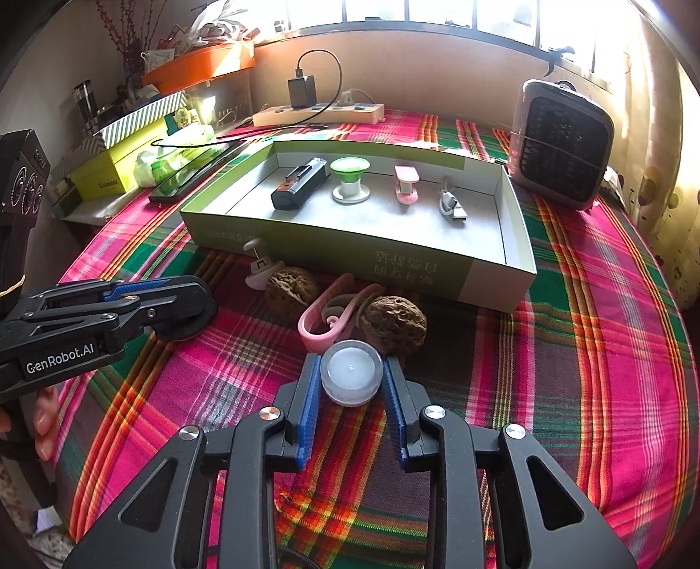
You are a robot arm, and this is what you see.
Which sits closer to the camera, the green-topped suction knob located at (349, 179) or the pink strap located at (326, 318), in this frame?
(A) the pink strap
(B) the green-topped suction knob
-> A
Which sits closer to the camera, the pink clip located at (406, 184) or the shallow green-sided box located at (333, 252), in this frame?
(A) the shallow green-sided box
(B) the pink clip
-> A
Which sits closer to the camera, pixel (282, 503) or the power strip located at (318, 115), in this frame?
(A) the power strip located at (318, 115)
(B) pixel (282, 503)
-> B
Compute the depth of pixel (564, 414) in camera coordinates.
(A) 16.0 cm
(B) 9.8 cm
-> B
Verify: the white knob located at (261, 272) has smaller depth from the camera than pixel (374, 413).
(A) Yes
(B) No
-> B
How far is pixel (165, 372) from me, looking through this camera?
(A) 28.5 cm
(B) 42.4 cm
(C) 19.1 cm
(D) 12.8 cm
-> D
